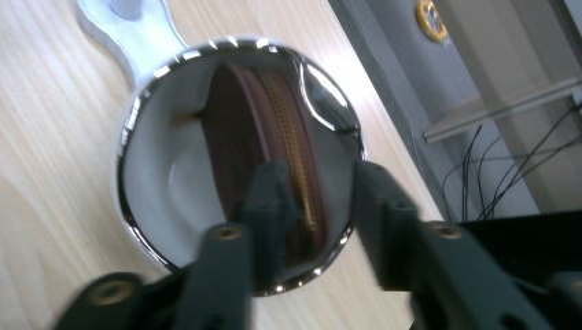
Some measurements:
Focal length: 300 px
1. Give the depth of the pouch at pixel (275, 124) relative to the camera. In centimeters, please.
It's about 12.9 cm away.
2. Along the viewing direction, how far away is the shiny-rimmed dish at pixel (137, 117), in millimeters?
124 mm, roughly.
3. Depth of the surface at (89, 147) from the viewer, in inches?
About 7.5 in from the camera.
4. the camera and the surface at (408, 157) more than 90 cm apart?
No
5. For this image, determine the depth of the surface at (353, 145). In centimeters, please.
About 15.2 cm from the camera.
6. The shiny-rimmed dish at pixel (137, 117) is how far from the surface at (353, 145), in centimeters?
Roughly 10.0 cm in a straight line.
